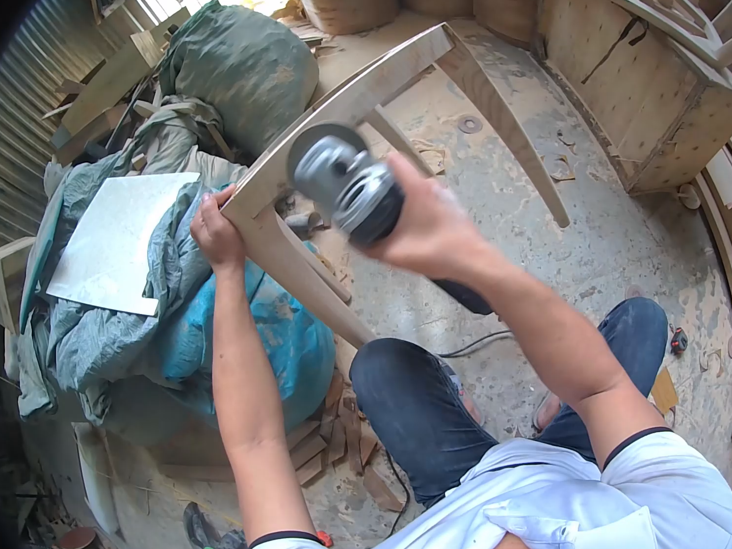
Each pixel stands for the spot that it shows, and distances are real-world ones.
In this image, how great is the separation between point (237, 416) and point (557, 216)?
24.60 inches

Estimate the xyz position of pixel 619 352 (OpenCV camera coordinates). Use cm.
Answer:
(40.0, 12.4, 34.3)

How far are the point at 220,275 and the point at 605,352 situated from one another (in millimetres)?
459

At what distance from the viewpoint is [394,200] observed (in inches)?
9.78

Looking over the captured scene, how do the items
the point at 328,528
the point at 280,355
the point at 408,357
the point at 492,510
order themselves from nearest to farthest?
the point at 492,510, the point at 408,357, the point at 280,355, the point at 328,528

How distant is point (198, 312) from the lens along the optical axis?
0.497 metres

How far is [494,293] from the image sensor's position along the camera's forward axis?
0.797 ft

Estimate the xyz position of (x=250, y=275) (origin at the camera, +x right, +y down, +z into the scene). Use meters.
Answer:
(-0.249, 0.002, 0.616)

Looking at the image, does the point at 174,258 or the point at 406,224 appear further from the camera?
the point at 174,258

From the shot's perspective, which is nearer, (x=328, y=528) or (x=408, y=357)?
(x=408, y=357)

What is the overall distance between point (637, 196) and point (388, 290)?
1013 mm

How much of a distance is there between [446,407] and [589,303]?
0.647 meters

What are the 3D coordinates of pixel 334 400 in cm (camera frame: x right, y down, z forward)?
(-9.4, 34.6, 78.1)

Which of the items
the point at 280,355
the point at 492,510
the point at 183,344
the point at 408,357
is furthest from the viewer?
the point at 280,355

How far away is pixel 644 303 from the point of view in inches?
12.64

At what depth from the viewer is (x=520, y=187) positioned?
2.943ft

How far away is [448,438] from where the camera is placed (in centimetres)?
40.2

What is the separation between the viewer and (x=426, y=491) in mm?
431

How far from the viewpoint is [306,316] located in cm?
59.1

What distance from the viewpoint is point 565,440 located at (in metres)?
0.404

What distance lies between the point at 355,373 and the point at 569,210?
89.2 centimetres

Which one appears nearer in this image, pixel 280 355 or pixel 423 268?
pixel 423 268

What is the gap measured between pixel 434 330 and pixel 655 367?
590mm
